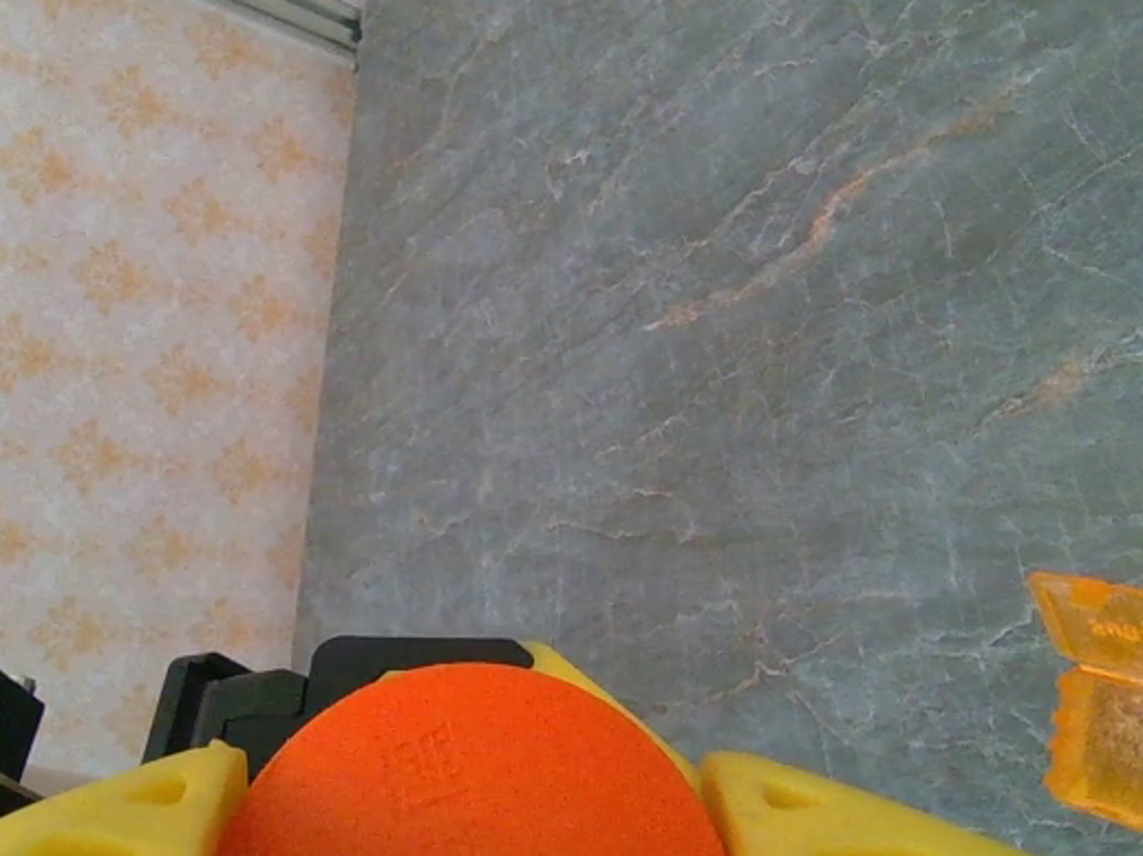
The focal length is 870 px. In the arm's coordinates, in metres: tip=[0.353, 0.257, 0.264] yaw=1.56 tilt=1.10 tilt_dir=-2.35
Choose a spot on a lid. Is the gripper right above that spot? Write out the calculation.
Lid: pixel (1106, 627)
Spot straight below the gripper: (489, 795)
Error right in the picture ~ -0.010 m, ignoring height (the point only appears right of the landing spot because of the viewpoint)
Error up in the picture ~ 0.021 m
Picture right, in the arm's axes = (cos(yaw), sin(yaw)) = (cos(1.56), sin(1.56)) = (0.011, 1.000)
Picture up, in the arm's axes = (-sin(yaw), cos(yaw)) = (-1.000, 0.011)
Move = error right * picture right + error up * picture up = -0.010 * (0.011, 1.000) + 0.021 * (-1.000, 0.011) = (-0.021, -0.010) m
Target = tip + move = (0.353, 0.257) + (-0.021, -0.010) = (0.332, 0.247) m
Distance to move = sqrt((-0.021)**2 + (-0.010)**2) = 0.023 m
Lined up (within 0.02 m)? 0.023 >= 0.02, so no
